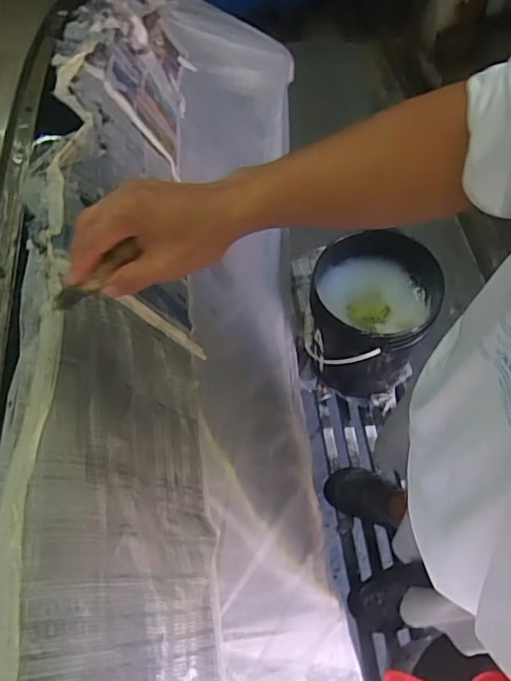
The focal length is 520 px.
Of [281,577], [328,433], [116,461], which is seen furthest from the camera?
[328,433]

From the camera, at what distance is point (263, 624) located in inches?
25.93

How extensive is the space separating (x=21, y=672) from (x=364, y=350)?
3.074ft

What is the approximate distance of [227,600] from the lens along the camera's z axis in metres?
0.604

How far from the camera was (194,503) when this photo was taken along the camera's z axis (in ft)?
1.995

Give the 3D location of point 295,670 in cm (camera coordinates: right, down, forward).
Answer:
(5.3, 43.7, 69.2)

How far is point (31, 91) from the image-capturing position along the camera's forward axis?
73.7 cm

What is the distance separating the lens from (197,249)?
1.393 feet

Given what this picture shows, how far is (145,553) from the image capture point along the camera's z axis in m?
0.493

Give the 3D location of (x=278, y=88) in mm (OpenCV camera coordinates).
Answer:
(65, -723, 1496)

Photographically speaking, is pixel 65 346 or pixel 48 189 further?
pixel 48 189

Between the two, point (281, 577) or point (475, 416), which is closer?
point (475, 416)

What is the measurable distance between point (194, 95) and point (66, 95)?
0.604 metres

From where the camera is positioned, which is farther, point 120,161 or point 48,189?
point 120,161

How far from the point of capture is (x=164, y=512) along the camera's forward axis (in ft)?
1.807

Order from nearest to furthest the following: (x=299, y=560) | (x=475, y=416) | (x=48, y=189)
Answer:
(x=475, y=416) < (x=48, y=189) < (x=299, y=560)

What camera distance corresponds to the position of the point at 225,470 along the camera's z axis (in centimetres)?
70.3

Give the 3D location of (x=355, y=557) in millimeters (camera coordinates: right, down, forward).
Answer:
(240, 523, 1256)

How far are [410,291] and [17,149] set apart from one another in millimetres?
971

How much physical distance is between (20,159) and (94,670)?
0.557 meters

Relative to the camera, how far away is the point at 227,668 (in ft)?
1.838

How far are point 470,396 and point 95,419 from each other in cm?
34.2

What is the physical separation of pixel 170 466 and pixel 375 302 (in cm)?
86.4
